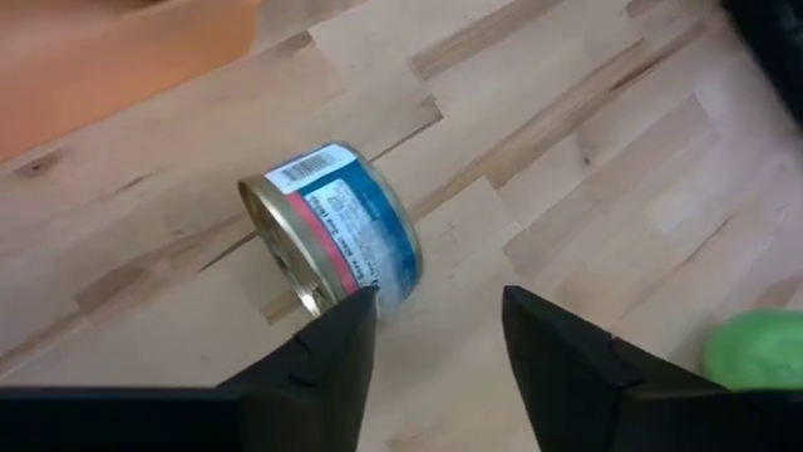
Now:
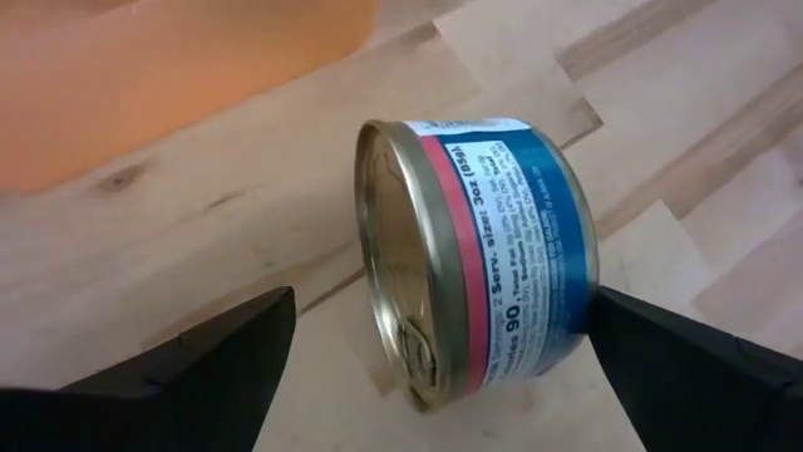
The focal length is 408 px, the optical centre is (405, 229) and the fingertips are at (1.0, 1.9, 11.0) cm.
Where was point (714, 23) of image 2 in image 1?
[536, 34]
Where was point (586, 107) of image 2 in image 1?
[431, 103]
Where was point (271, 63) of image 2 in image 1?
[168, 66]
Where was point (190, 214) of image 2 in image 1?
[105, 193]
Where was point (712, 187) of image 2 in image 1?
[522, 165]
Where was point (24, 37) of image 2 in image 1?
out of view
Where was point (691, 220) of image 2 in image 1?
[505, 189]
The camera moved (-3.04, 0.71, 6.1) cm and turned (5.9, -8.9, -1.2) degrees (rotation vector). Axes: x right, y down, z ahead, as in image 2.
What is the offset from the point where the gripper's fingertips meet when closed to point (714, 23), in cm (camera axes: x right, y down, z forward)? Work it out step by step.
In image 1: (536, 34)
Lens distortion: small
Without the rotation = (536, 34) rotated by (-5.9, 8.9, 1.2) degrees = (606, 76)
Parallax in x = 606 − 714 = -108 px
Pixels from centre = 606 − 405 = 201 px
Depth = (focal length × move right − pixels from centre × move ahead) / parallax = (408 × (-3.04) − 201 × 6.1) / (-108) = (-1240.32 − 1226.1) / (-108) = -2466.42 / (-108) = 22.8 cm
Right of the camera ≈ 17.5 cm
Down from the camera ≈ -11.7 cm
From the fingertips = (right, down, depth) − fingertips = (17.5, -11.7, 22.8) − (1.0, 1.9, 11.0) = (16.5, -13.6, 11.8) cm
Between the fingers? no
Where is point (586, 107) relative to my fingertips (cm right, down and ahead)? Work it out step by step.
In image 1: (431, 103)
Lens distortion: small
Without the rotation = (431, 103) rotated by (-5.9, 8.9, 1.2) degrees = (497, 147)
Parallax in x = 497 − 586 = -89 px
Pixels from centre = 497 − 405 = 92 px
Depth = (focal length × move right − pixels from centre × move ahead) / parallax = (408 × (-3.04) − 92 × 6.1) / (-89) = (-1240.32 − 561.2) / (-89) = -1801.52 / (-89) = 20.2 cm
Right of the camera ≈ 9.1 cm
Down from the camera ≈ -6.1 cm
From the fingertips = (right, down, depth) − fingertips = (9.1, -6.1, 20.2) − (1.0, 1.9, 11.0) = (8.1, -8.0, 9.2) cm
Between the fingers? no
